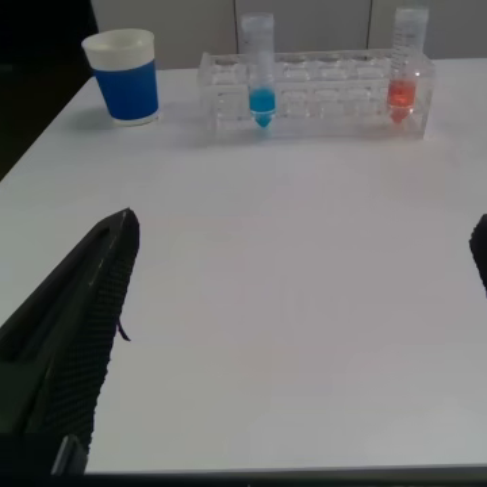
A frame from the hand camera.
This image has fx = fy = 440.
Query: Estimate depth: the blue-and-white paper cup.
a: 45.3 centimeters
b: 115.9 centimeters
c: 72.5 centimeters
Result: a
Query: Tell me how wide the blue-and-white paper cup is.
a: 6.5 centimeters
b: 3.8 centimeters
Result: a
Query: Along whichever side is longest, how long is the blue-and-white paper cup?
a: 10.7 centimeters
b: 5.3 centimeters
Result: a
